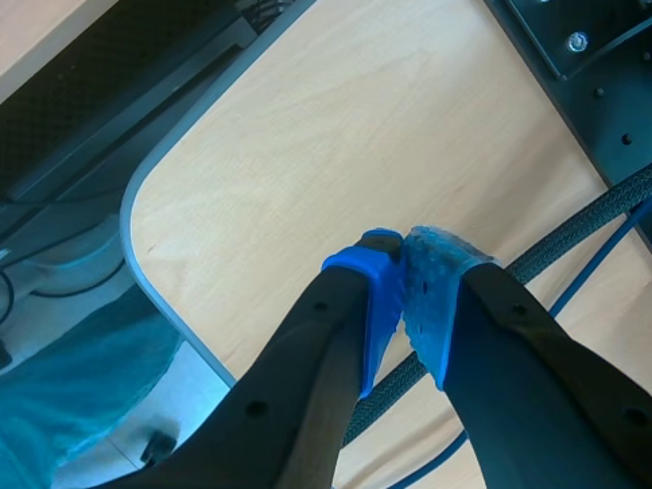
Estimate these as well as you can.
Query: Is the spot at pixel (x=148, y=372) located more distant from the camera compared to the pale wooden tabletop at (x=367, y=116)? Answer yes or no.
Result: Yes.
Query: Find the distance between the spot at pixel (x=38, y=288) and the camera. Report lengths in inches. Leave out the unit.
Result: 40.5
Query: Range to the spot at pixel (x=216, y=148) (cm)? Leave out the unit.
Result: 28.8
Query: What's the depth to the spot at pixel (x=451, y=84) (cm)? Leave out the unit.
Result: 28.0
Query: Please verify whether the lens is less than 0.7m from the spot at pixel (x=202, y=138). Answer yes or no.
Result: Yes.
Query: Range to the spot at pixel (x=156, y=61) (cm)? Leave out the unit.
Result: 43.3
